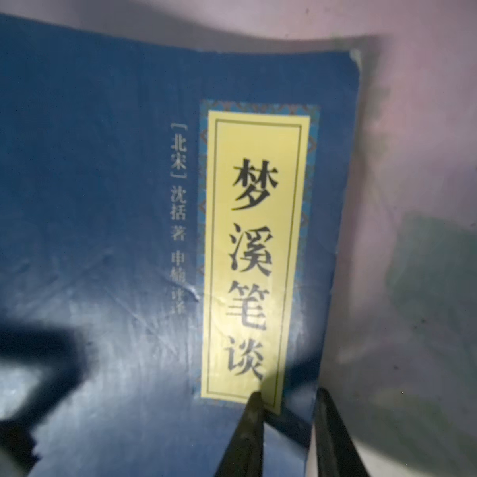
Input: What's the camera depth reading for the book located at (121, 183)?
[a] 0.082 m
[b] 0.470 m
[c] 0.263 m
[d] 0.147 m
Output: [a] 0.082 m
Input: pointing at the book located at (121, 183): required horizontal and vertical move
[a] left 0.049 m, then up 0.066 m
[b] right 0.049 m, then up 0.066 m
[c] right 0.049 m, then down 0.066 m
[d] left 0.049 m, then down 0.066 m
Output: [a] left 0.049 m, then up 0.066 m
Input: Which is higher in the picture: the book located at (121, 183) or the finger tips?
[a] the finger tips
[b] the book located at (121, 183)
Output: [b] the book located at (121, 183)
